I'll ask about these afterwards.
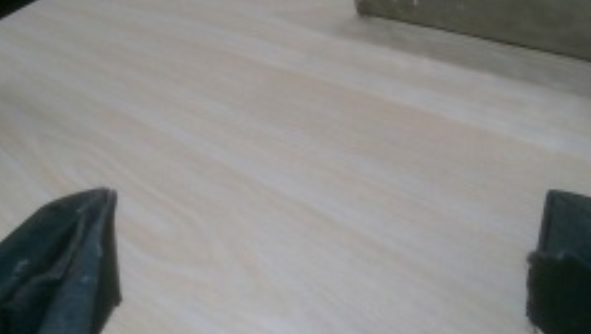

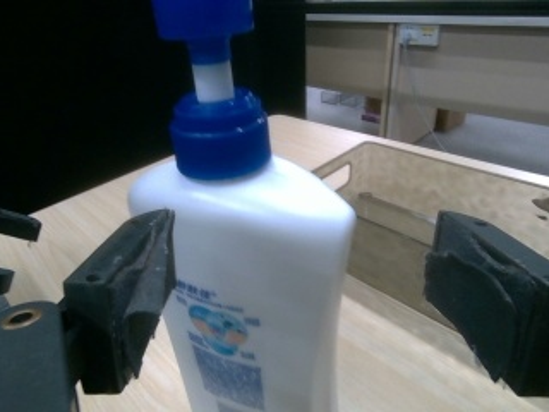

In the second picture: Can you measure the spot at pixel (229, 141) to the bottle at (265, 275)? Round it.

5 centimetres

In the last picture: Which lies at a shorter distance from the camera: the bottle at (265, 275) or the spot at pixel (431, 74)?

The bottle at (265, 275)

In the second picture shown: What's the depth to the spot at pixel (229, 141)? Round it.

12 centimetres

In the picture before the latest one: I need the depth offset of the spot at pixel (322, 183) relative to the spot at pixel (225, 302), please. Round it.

4 centimetres

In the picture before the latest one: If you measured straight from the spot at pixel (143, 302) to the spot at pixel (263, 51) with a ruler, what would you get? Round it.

19 centimetres

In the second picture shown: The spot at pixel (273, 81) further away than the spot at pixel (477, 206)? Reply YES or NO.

YES

